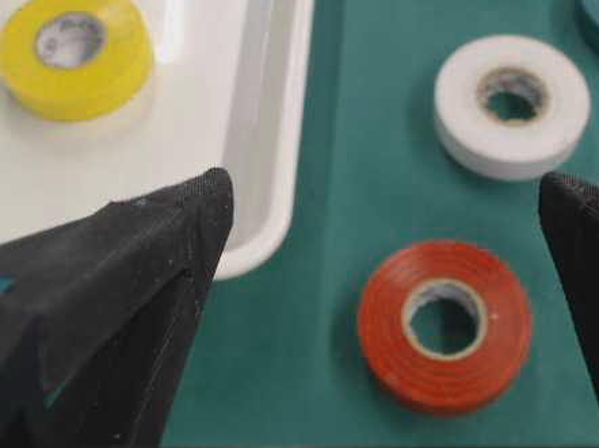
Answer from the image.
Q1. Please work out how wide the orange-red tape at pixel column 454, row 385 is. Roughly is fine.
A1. 3 in

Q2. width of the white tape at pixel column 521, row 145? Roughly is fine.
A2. 3 in

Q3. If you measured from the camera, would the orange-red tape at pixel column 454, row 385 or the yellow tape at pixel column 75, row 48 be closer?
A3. The orange-red tape

